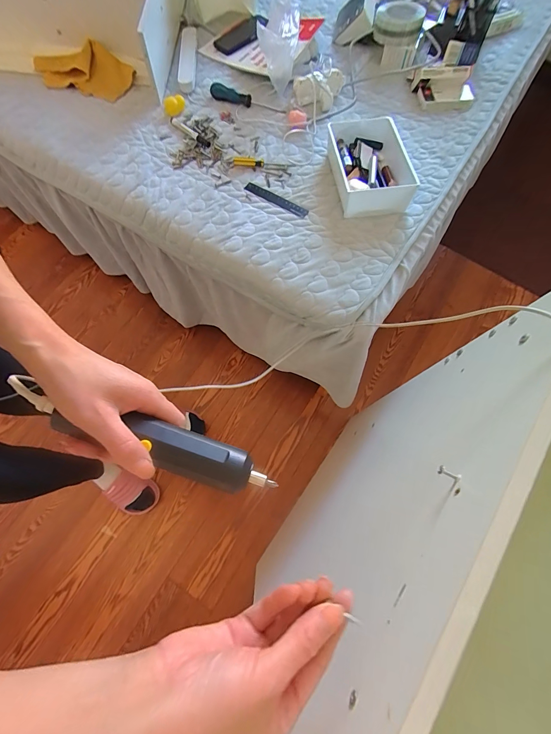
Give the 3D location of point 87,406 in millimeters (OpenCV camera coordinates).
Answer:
(-133, 28, 225)

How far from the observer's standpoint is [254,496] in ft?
2.959

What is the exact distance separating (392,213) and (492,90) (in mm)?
530

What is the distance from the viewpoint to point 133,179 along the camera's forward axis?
0.708m

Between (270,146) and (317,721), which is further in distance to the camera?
(270,146)

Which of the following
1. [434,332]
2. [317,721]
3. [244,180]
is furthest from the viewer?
[434,332]

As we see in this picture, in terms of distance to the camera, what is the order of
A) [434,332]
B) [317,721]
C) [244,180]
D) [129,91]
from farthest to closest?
[434,332] > [129,91] > [244,180] > [317,721]

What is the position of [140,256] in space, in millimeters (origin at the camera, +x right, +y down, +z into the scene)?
(-345, -281, 812)

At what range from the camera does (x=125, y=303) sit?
1078 mm

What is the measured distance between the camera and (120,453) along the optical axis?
23.1 centimetres

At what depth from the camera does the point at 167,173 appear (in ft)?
2.356

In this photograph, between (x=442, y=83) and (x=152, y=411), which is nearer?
(x=152, y=411)

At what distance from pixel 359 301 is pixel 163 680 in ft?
1.822

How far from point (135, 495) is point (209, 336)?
0.508m

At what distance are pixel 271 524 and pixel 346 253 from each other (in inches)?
28.59

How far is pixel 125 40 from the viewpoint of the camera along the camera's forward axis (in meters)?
0.810

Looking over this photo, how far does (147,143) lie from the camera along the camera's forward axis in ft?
2.468

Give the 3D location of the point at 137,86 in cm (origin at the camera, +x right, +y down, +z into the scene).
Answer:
(-35.6, -72.5, 82.3)

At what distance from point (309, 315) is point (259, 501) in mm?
576

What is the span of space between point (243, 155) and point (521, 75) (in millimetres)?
757

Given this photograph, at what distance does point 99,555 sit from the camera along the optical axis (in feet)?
2.820

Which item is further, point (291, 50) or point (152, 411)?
point (291, 50)

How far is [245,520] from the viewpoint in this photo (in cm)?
89.0
